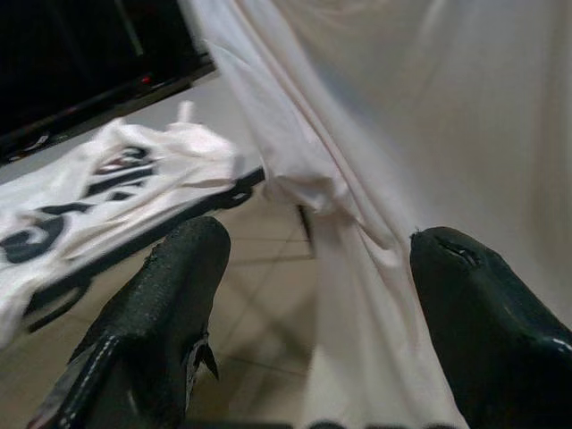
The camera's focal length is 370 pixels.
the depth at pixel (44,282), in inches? 11.4 in.
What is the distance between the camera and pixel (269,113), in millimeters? Estimated at 330 mm.
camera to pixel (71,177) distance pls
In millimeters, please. Pixel (71,177) sits about 509 mm away.
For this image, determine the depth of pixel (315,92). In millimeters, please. I'd estimate 302 mm.
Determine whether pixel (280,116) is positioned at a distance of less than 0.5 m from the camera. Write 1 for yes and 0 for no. 1
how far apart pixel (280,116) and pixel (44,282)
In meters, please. The distance is about 0.240 m.
